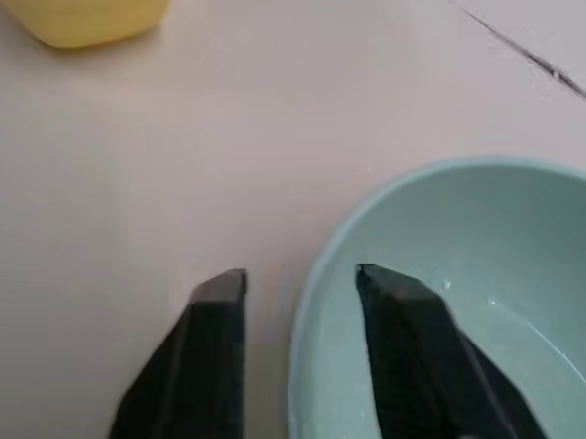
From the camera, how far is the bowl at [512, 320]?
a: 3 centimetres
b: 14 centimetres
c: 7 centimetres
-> b
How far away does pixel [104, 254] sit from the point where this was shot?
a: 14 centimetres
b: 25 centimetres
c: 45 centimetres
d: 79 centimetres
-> a
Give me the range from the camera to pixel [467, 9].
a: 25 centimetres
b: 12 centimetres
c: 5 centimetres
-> a
